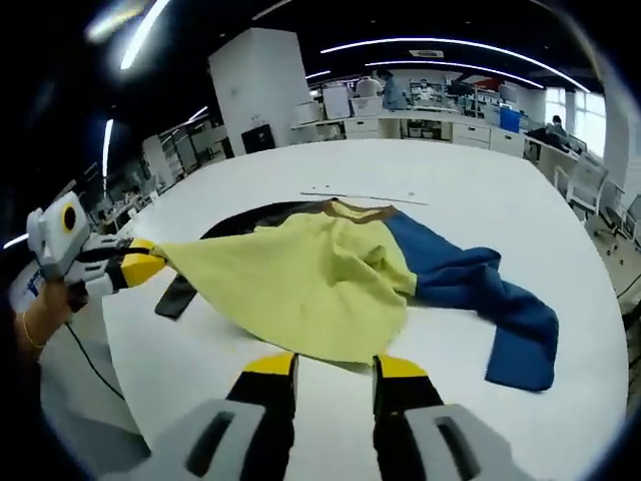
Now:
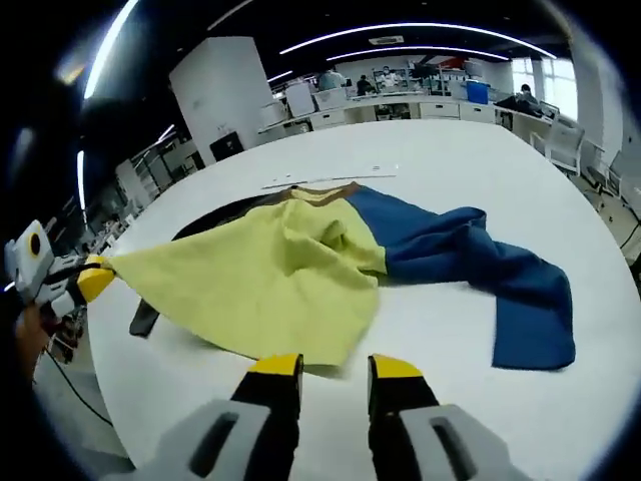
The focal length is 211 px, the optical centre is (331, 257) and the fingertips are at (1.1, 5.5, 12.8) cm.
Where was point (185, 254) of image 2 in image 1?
[238, 253]
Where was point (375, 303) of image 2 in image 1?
[403, 318]
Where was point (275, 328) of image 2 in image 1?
[318, 330]
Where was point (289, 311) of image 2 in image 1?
[331, 317]
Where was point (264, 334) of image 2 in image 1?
[307, 334]
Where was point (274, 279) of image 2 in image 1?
[319, 287]
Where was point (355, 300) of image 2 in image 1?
[388, 314]
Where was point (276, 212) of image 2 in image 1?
[324, 227]
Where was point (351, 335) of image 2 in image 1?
[382, 343]
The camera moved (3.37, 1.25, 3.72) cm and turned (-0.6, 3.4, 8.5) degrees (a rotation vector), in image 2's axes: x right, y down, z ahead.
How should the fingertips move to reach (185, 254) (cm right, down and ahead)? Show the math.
In image 1: (238, 253)
Lens distortion: too large to triangulate
Estimated depth ≈ 18.1 cm
Right of the camera ≈ -15.1 cm
Down from the camera ≈ -0.3 cm
Offset = (right, down, depth) − fingertips = (-15.1, -0.3, 18.1) − (1.1, 5.5, 12.8) = (-16.2, -5.8, 5.3) cm
Between the fingers? no
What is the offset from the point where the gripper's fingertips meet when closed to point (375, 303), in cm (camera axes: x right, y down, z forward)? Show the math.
In image 1: (403, 318)
Lens distortion: too large to triangulate
Estimated depth ≈ 16.5 cm
Right of the camera = (x − centre x) × depth / focal length = (375 − 331) × 16.5 / 211 = 3.4 cm
Down from the camera = (y − centre y) × depth / focal length = (303 − 257) × 16.5 / 211 = 3.6 cm
Offset = (right, down, depth) − fingertips = (3.4, 3.6, 16.5) − (1.1, 5.5, 12.8) = (2.3, -1.9, 3.7) cm
Between the fingers? no
